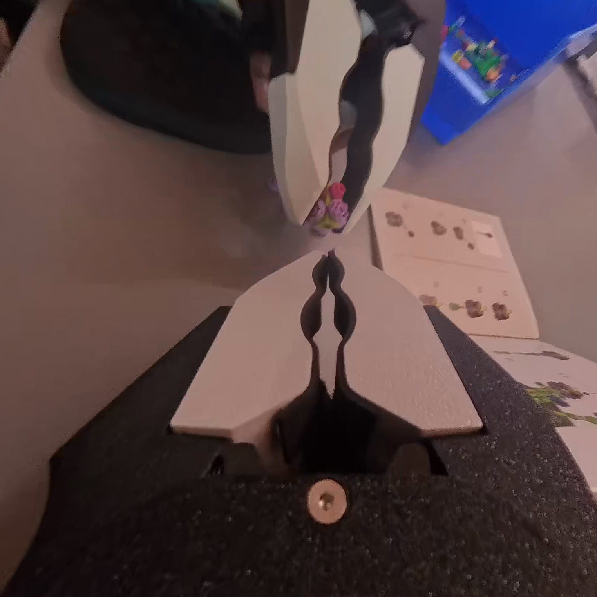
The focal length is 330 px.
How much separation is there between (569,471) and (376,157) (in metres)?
0.130

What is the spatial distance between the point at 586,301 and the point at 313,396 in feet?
0.950

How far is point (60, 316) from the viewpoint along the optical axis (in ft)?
0.449

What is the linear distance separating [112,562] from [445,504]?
0.047 m

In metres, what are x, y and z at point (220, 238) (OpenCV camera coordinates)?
(-0.038, -0.030, 0.168)

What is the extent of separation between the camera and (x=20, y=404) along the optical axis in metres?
0.125

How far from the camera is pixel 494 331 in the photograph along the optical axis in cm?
19.9

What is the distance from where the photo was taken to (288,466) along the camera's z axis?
14.2 cm

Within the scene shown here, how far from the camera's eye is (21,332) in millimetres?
132

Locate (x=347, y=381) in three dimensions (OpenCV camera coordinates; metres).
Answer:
(0.011, 0.018, 0.074)

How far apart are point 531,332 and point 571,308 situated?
0.061m

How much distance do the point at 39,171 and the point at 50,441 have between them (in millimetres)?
111

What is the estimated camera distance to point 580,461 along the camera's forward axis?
0.313ft

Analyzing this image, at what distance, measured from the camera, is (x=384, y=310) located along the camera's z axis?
93 mm

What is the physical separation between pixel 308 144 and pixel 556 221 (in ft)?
0.908

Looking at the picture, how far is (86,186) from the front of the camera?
0.514ft

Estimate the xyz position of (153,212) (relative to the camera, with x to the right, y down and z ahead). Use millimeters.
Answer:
(-67, -41, 162)

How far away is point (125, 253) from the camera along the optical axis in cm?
15.2
